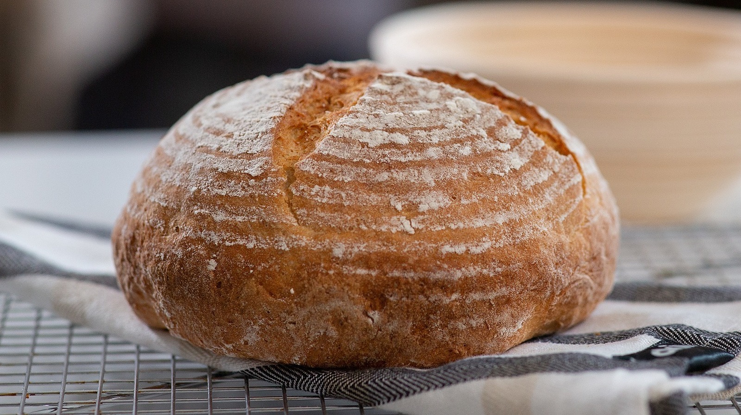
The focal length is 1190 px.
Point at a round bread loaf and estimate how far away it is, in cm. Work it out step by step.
Position in the image: (365, 221)
Edge pixels: (116, 224), (617, 217)
Span in the image = √((617 − 116)² + (224 − 217)²) = 501 px
Real span ≈ 21.5 cm
Depth = focal length × real span / span in the image = 1190 × 21.5 / 501 = 51.1 cm
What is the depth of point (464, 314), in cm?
50.4
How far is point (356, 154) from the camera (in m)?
0.51
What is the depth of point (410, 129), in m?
0.52
